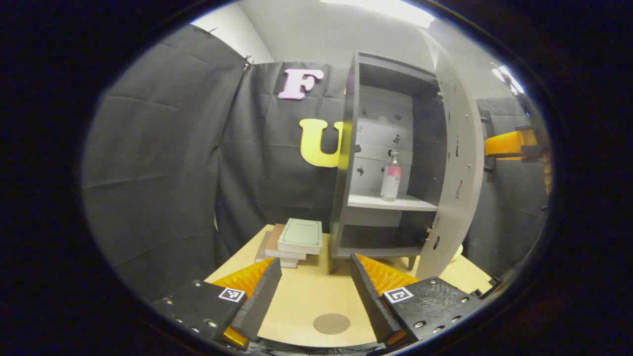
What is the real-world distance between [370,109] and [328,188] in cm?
54.9

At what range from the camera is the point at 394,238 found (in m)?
0.587

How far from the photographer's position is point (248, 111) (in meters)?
0.863

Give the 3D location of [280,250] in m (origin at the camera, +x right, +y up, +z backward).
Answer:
(-0.135, -0.305, -0.548)

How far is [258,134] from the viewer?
0.890 meters

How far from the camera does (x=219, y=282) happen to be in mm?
79

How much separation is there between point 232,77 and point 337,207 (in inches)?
46.37

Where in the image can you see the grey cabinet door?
[457,163]

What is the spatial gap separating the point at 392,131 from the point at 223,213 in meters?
1.146

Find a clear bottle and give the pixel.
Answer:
(390, 176)

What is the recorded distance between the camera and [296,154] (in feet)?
2.936

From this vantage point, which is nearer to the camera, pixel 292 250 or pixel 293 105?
pixel 292 250

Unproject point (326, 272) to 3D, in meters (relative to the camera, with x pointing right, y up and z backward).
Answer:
(0.043, -0.410, -0.526)

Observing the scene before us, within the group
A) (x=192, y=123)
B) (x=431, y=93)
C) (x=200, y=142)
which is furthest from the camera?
(x=200, y=142)

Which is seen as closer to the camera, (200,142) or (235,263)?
(235,263)

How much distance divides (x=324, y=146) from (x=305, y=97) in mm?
416

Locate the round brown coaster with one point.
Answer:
(332, 323)

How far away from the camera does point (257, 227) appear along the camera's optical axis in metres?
0.945

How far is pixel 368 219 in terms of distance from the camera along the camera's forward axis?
0.729m

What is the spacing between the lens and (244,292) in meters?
0.074
